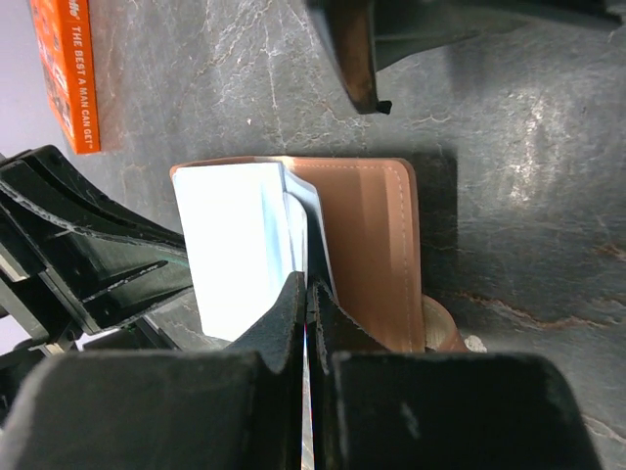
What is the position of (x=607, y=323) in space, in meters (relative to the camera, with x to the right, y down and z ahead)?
(0.071, 0.021, 0.091)

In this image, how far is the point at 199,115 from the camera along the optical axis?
0.220 m

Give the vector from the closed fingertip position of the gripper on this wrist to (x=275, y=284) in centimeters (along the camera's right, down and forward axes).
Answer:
(-1.5, 0.5, 3.3)

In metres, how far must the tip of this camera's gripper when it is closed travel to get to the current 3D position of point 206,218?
0.073

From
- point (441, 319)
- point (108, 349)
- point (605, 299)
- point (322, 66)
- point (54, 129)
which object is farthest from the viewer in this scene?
point (54, 129)

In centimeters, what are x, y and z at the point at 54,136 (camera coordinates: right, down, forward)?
(-39.6, -15.4, 58.5)

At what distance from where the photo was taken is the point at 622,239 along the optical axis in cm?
8.5

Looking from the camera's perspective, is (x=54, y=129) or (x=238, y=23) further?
(x=54, y=129)

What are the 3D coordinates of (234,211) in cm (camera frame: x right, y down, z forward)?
(-3.7, -1.2, 18.4)

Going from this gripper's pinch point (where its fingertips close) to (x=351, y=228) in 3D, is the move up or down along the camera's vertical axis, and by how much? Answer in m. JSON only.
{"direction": "up", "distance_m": 0.020}

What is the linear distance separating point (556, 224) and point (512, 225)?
0.035 feet

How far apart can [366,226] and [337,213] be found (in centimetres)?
1.4

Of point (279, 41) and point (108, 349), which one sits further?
point (108, 349)

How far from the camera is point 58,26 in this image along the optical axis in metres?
0.317

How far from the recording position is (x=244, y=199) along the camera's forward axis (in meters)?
0.180

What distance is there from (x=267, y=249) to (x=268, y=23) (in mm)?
96

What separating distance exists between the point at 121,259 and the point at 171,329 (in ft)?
0.633

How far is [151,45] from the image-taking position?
245 millimetres

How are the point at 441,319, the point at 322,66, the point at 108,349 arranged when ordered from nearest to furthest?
the point at 441,319
the point at 322,66
the point at 108,349

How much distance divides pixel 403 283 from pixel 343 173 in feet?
0.141

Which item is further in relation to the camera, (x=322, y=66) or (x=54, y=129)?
(x=54, y=129)

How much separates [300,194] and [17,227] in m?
0.143

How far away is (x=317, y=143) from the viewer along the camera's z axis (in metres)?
0.152

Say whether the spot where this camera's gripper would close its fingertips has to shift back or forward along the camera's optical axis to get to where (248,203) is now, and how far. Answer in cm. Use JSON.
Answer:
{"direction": "forward", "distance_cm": 2.9}

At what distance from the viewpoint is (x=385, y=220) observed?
123 mm

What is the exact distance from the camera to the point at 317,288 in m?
0.125

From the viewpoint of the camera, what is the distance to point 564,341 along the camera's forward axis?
0.100m
